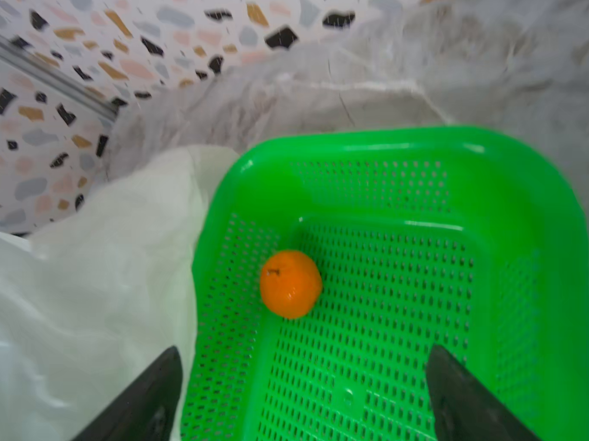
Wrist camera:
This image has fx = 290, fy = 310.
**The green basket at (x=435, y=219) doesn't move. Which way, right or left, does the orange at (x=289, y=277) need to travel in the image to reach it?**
right

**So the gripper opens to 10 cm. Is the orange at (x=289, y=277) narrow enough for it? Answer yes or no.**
yes

